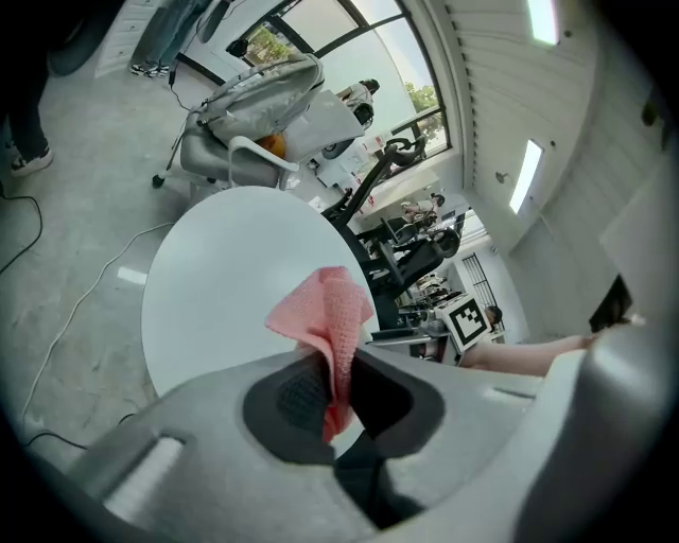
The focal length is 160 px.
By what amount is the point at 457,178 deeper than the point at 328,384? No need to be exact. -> 3004 millimetres
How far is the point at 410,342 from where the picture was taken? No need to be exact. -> 203 millimetres
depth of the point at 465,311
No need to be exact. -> 190 millimetres
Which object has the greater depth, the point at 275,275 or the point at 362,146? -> the point at 362,146
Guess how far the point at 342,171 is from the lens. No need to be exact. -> 2451 millimetres
